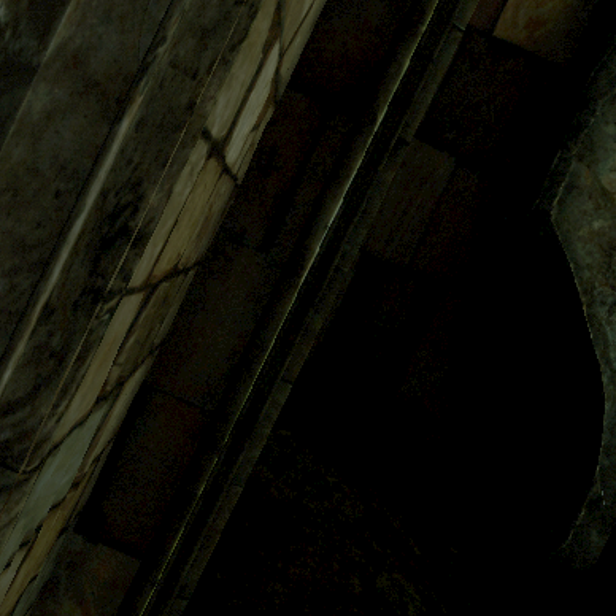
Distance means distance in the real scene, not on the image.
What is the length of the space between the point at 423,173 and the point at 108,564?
12.8ft

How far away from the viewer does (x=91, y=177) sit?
784 millimetres

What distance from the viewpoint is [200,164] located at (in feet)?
3.52

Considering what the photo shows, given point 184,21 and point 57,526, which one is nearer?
point 184,21

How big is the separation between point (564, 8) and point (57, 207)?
5417mm

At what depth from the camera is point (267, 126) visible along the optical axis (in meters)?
1.98

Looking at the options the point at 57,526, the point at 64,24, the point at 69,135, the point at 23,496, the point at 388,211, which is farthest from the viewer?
the point at 388,211

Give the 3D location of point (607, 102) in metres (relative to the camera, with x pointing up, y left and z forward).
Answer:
(1.71, -2.46, 4.17)

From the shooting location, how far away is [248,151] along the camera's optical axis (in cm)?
182

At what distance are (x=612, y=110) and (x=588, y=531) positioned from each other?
11.7 feet

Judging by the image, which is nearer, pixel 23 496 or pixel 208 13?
pixel 208 13

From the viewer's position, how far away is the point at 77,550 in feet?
7.08

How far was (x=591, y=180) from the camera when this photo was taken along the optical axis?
13.9 feet

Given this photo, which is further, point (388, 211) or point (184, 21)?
point (388, 211)

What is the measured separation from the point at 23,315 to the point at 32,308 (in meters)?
0.02

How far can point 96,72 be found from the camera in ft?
2.49

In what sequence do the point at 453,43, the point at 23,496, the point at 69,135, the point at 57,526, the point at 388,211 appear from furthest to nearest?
the point at 388,211 → the point at 453,43 → the point at 57,526 → the point at 23,496 → the point at 69,135

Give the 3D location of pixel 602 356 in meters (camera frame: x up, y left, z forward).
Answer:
(-0.36, -2.39, 4.39)

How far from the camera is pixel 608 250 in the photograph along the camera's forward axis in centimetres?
427

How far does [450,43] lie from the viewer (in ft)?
6.89

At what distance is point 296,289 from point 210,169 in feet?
2.88

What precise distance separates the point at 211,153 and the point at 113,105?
14.9 inches

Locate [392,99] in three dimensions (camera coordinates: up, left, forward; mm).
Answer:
(862, -345, 2018)
